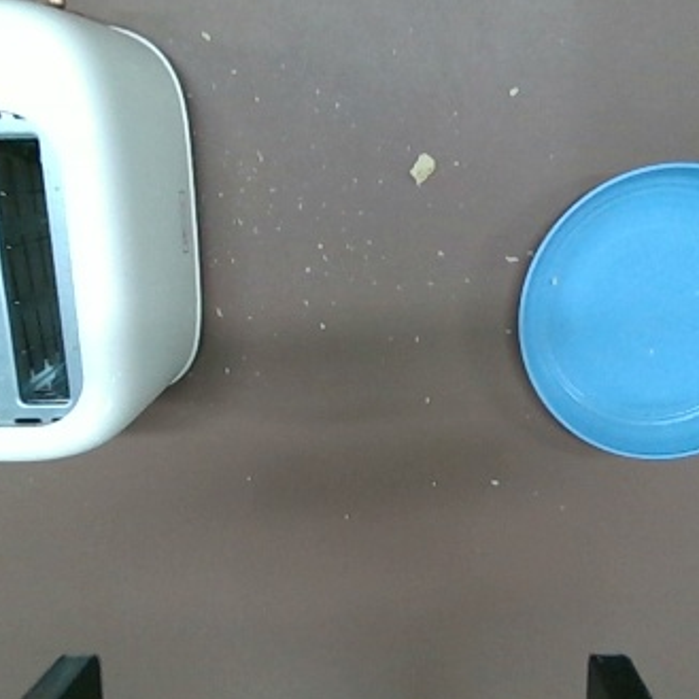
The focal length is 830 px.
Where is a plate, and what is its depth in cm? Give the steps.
Pixel: (670, 300)
Endpoints: (668, 164), (668, 457)
Apparent size = 457 - 164 = 293 px
Real size ≈ 19.9 cm
Distance from the camera = focal length · real size / apparent size = 830 · 19.9 / 293 = 56.4 cm
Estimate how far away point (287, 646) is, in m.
0.628
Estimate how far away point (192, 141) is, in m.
0.529
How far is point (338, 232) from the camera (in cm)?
54.7
